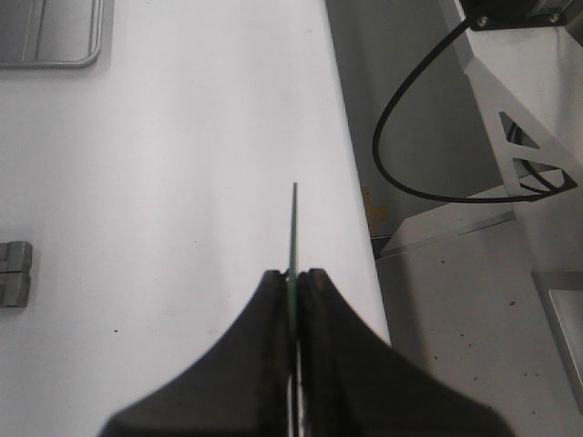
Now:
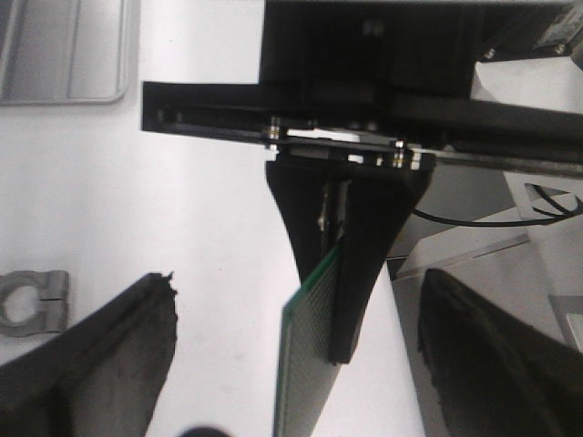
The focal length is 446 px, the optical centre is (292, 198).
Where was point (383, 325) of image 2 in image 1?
[362, 300]
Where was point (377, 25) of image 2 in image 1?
moved
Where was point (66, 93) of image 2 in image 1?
[34, 56]
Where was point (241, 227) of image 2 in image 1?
[217, 199]
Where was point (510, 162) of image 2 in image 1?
moved
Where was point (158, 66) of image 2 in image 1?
[133, 28]
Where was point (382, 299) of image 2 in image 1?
[361, 273]
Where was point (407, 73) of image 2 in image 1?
moved
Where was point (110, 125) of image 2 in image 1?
[80, 90]
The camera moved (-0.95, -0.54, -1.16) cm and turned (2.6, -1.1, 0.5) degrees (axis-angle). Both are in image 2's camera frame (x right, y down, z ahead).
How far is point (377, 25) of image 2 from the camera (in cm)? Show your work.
Same point in image 1: it moved, so can't triangulate
Depth ~ 11.5 cm
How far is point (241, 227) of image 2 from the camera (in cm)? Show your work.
Same point in image 1: (217, 199)
Lens distortion: small
Without the rotation = (217, 199) rotated by (-2.6, 1.1, -0.5) degrees = (226, 220)
Parallax in x = 226 - 241 = -15 px
Pixels from centre = 226 - 292 = -66 px
Depth = (focal length * move right - pixels from centre * move ahead) / parallax = (446 * (-0.95) - (-66) * (-1.16)) / (-15) = (-423.7 - 76.56) / (-15) = -500.26 / (-15) = 33.4 cm
